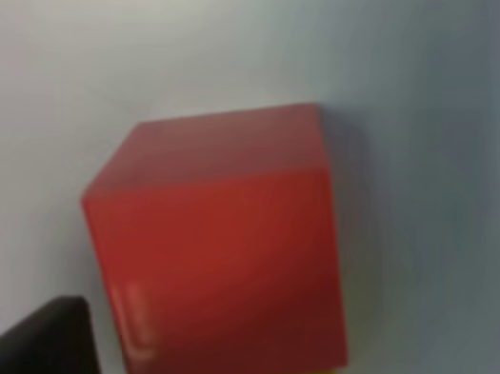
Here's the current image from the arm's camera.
**The red cube at pixel (223, 245): left or right of the hand?
A) right
B) left**
B) left

**Please report the distance between the lens and the red cube at pixel (223, 245).
A) 106 mm
B) 52 mm**
A) 106 mm

**vertical distance from gripper axis to the red cube at pixel (223, 245) (gripper frame)?
A) up 20 mm
B) down 20 mm**
A) up 20 mm

